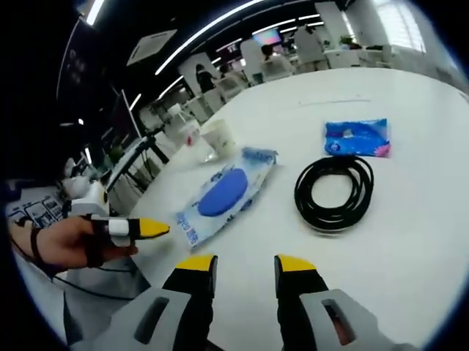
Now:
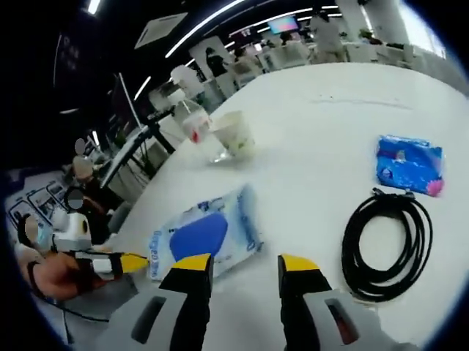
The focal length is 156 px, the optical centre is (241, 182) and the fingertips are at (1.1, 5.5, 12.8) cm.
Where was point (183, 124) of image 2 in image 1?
[179, 132]
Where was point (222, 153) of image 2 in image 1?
[210, 154]
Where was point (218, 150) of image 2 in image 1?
[207, 152]
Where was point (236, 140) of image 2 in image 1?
[220, 140]
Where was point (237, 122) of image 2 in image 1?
[220, 126]
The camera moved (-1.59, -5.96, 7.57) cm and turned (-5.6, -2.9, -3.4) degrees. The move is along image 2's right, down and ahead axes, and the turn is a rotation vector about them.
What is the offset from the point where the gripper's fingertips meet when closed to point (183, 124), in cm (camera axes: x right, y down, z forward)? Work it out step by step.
Same point in image 1: (179, 132)
Lens distortion: too large to triangulate
Depth by eye ≈ 27.3 cm
Right of the camera ≈ -11.4 cm
Down from the camera ≈ -11.3 cm
Offset = (right, down, depth) - fingertips = (-11.4, -11.3, 27.3) - (1.1, 5.5, 12.8) = (-12.5, -16.8, 14.5) cm
Is that point where the fingertips would close? no
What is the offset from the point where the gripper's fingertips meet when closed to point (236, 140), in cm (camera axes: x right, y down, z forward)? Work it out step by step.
Same point in image 1: (220, 140)
Lens distortion: small
Without the rotation = (220, 140) rotated by (5.6, 2.9, 3.4) degrees = (230, 122)
Disparity in y = 122 - 140 = -18 px
Pixels from centre = 122 - 182 = -60 px
Depth = (focal length · move down - pixels from centre · move ahead) / disparity = (156 · (-5.96) - (-60) · 7.57) / (-18) = (-929.76 - (-454.2)) / (-18) = -475.56 / (-18) = 26.4 cm
Right of the camera ≈ -1.0 cm
Down from the camera ≈ -7.4 cm
Offset = (right, down, depth) - fingertips = (-1.0, -7.4, 26.4) - (1.1, 5.5, 12.8) = (-2.1, -12.9, 13.6) cm
Is that point where the fingertips would close? no
